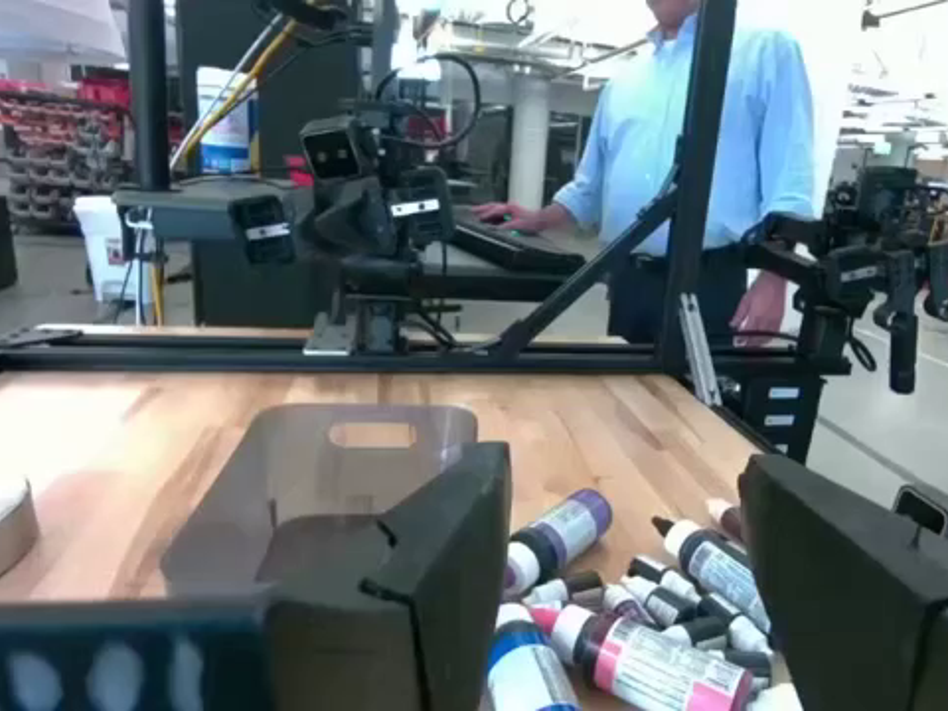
| sideways alignment to the white cap @ x=524, y=569 (m) | left: 0.039 |
| Cam-frame fingertip up/down to face the white cap @ x=524, y=569 | down |
